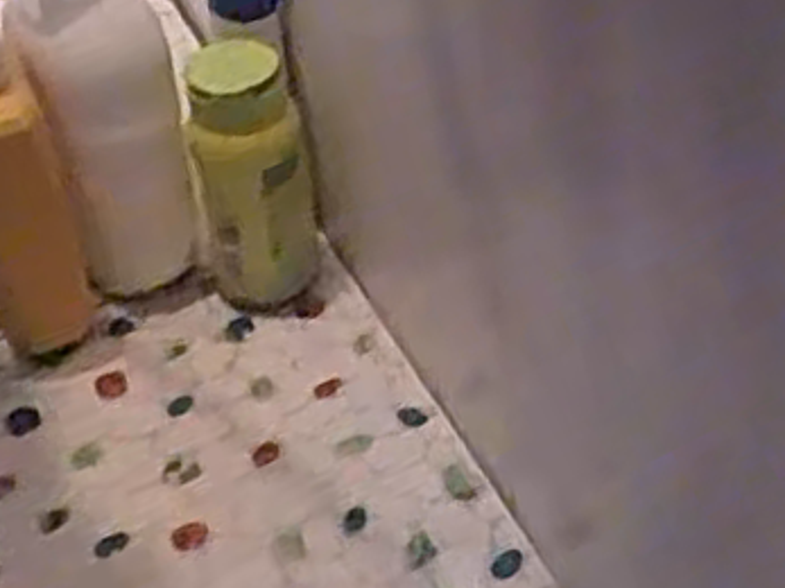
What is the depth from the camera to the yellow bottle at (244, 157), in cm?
77.4
